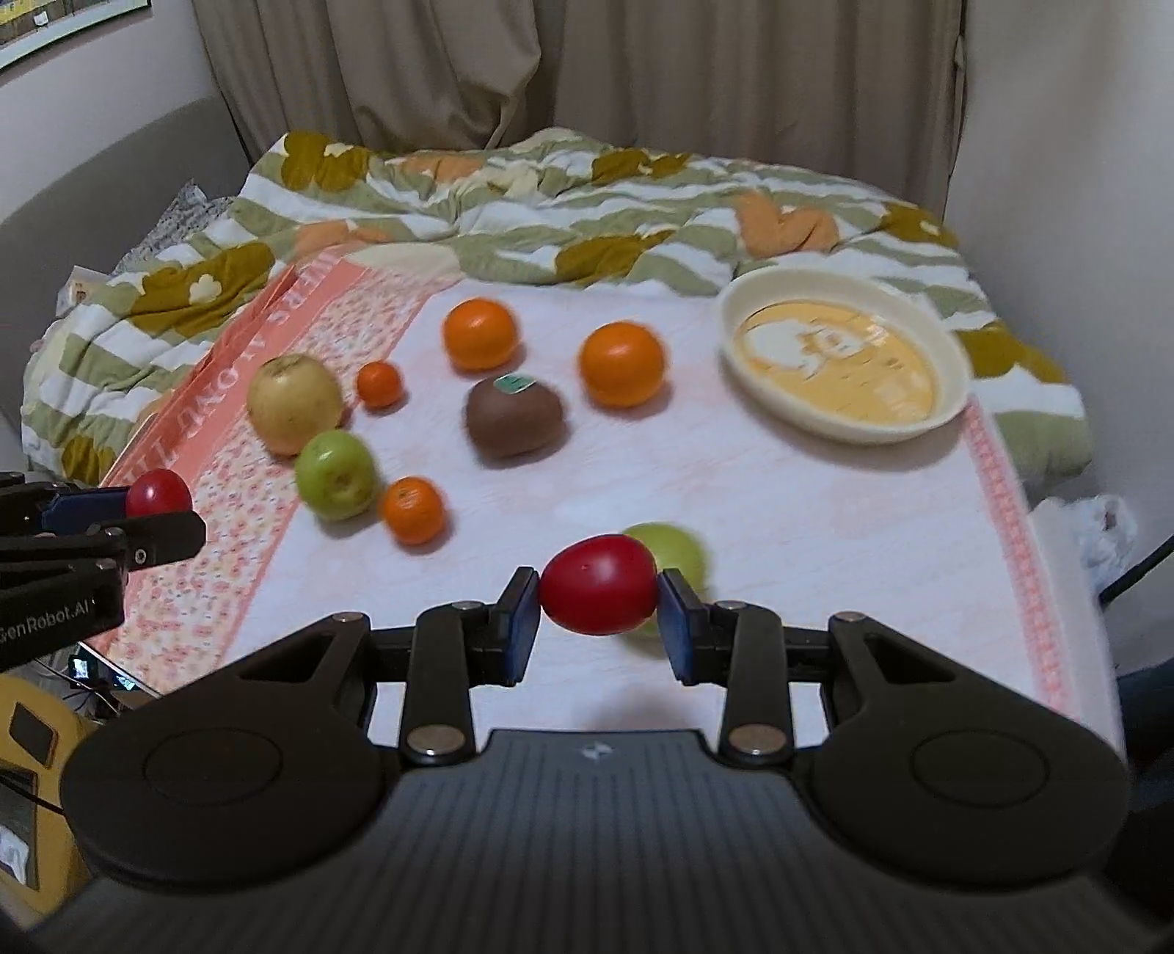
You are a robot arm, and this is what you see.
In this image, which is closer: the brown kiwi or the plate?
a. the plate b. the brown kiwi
b. the brown kiwi
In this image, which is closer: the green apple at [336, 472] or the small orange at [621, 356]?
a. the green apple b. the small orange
a. the green apple
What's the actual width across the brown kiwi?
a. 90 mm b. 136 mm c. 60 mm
c. 60 mm
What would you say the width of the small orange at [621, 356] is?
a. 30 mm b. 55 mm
b. 55 mm
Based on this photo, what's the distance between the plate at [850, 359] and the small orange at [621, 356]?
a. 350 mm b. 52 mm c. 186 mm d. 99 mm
c. 186 mm
